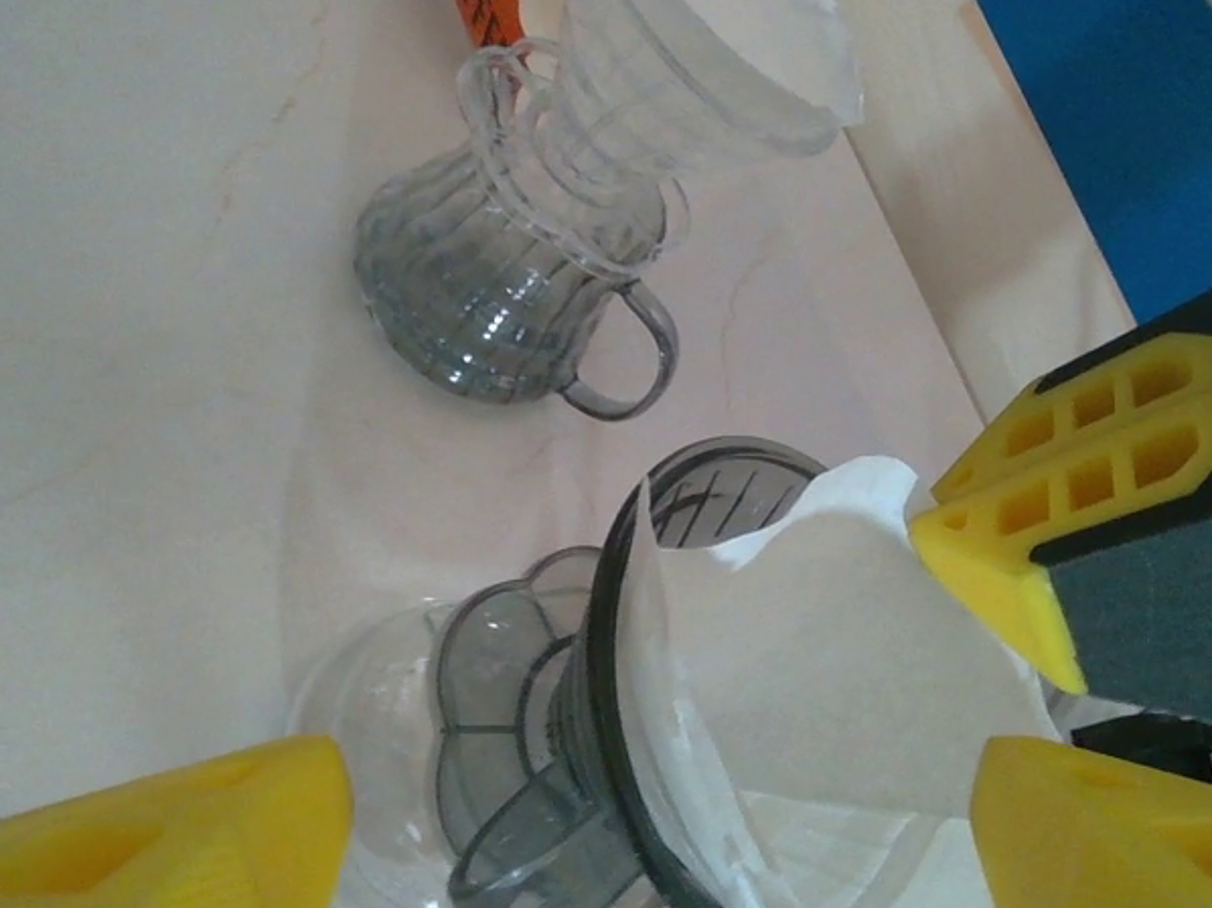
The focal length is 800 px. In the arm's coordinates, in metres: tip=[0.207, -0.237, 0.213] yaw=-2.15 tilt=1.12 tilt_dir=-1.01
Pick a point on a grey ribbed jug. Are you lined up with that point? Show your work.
Grey ribbed jug: at (497, 278)
Spot straight below the gripper: (215, 860)
Offset right in the picture ≈ 0.032 m
Offset up in the picture ≈ 0.188 m
Picture right, in the arm's axes = (cos(yaw), sin(yaw)) = (cos(-2.15), sin(-2.15)) = (-0.547, -0.837)
Picture up, in the arm's axes = (-sin(yaw), cos(yaw)) = (0.837, -0.547)
Move = offset right × picture right + offset up × picture up = 0.032 × (-0.547, -0.837) + 0.188 × (0.837, -0.547) = (0.140, -0.130) m
New position = tip + move = (0.207, -0.237) + (0.140, -0.130) = (0.347, -0.367) m
Length of the move = √(0.140² + (-0.130)²) = 0.191 m
Lined up (within 0.02 m)? 0.191 ≥ 0.02, so no
